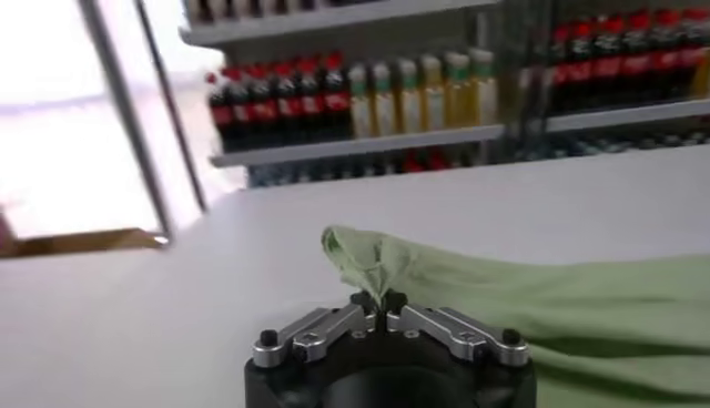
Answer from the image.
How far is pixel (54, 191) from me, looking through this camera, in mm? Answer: ~1998 mm
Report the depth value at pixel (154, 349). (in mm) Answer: ~317 mm
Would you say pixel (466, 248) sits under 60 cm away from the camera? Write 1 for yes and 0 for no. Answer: 1
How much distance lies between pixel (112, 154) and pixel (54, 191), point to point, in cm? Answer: ~44.7 cm
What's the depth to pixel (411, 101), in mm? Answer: ~1055 mm
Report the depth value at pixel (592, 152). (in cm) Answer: ~113.2 cm
